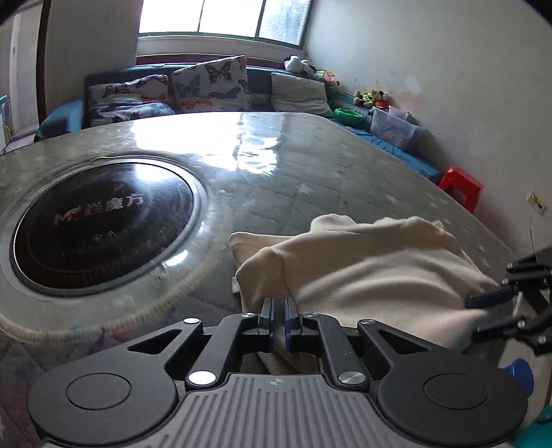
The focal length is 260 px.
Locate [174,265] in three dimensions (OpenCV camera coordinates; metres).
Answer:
(-0.083, 0.017, 0.194)

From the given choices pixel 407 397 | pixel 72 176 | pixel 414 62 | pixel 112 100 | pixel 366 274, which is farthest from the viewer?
pixel 414 62

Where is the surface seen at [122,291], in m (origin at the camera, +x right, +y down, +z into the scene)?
(-0.116, 0.036, 0.165)

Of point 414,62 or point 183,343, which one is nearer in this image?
point 183,343

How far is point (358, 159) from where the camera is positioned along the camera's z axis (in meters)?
0.472

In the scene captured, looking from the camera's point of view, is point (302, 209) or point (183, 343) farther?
point (302, 209)

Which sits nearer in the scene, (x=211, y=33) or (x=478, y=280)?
(x=478, y=280)

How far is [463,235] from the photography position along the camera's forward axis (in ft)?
1.107

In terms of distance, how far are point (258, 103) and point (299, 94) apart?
0.388 m

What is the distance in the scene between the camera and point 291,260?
18.0 cm

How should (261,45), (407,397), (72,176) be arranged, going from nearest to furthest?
(407,397)
(72,176)
(261,45)

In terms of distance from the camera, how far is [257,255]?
175 mm

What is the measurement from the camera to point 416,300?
0.580 ft

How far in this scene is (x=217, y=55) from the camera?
1987mm

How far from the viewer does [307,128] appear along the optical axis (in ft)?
1.869

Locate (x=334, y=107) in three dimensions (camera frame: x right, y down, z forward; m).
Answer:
(0.589, -1.392, 2.300)

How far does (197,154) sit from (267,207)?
0.164 meters

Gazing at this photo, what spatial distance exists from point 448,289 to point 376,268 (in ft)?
0.249

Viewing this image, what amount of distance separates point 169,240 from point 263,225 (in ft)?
0.303

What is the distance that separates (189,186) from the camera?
11.31 inches

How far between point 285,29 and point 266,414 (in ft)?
11.634

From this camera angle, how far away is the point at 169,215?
0.790ft

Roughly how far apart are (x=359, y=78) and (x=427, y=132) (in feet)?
3.159
